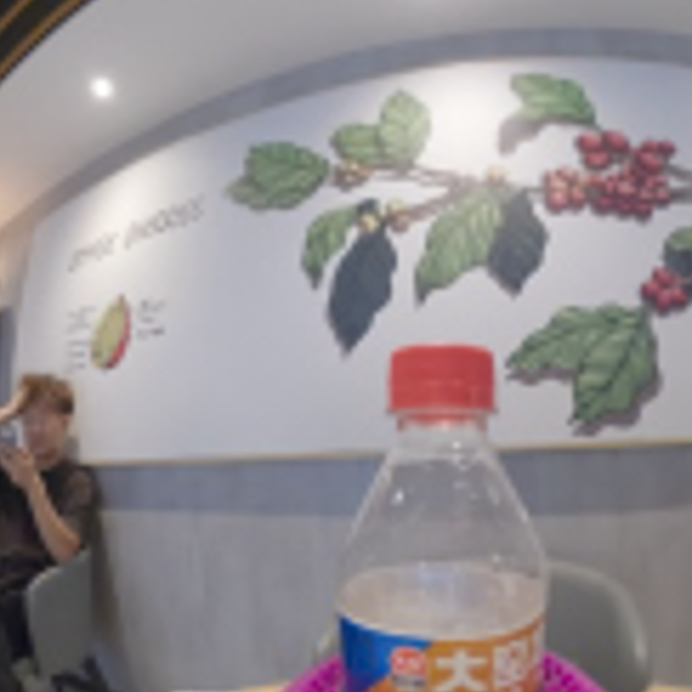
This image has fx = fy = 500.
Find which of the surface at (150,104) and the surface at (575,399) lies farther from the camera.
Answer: From the camera's viewpoint, the farther of the surface at (150,104) and the surface at (575,399) is the surface at (150,104).
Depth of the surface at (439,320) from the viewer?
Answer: The surface at (439,320) sits 1.24 metres from the camera.
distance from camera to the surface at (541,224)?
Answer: From the lens, the surface at (541,224) is about 1.19 metres away.
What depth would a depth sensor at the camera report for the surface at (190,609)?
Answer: The distance between the lens and the surface at (190,609) is 1.43 metres.
